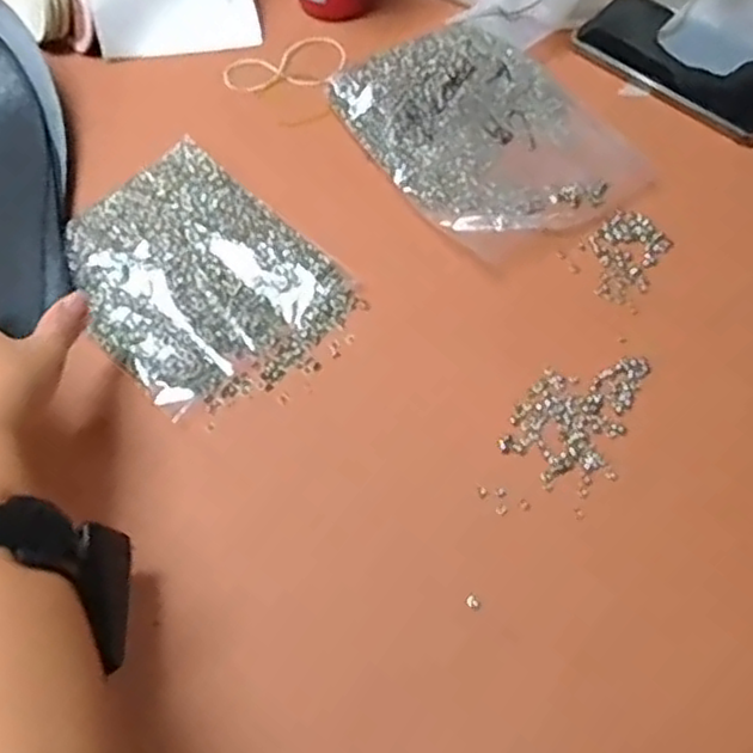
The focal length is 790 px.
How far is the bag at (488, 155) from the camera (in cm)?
53.1
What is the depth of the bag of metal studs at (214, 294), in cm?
50.2
